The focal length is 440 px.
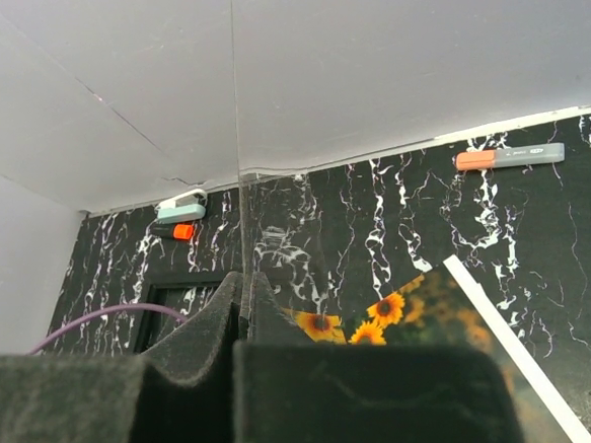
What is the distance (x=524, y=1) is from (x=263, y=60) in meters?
0.29

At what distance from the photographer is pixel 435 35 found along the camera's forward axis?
0.49 meters

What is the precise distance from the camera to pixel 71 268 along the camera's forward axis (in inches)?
37.38

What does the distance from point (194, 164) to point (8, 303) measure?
1.649ft

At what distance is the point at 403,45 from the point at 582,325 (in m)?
0.35

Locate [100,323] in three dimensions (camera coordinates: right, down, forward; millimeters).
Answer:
(-377, 198, 822)

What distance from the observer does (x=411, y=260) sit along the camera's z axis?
572 mm

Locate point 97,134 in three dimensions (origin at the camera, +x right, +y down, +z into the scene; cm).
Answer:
(-34.0, -14.9, 73.4)

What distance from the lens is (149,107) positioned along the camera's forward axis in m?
0.66

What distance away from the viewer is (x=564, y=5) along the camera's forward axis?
1.473 ft

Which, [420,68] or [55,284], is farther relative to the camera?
[55,284]

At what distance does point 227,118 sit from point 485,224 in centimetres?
38.7

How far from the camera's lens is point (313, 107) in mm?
618

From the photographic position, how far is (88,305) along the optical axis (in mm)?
862

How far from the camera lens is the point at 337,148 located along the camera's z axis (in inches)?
27.06

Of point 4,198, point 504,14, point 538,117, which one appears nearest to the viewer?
point 504,14

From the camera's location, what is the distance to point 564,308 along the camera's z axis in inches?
18.42

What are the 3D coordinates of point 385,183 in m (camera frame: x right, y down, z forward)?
(0.128, -0.053, 0.639)

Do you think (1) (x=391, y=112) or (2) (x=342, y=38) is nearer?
(2) (x=342, y=38)

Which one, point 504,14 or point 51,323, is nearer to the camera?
point 504,14

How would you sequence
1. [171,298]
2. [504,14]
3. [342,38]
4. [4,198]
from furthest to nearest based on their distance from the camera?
[4,198], [171,298], [342,38], [504,14]

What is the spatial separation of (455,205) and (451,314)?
5.62 inches

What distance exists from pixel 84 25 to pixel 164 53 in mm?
100
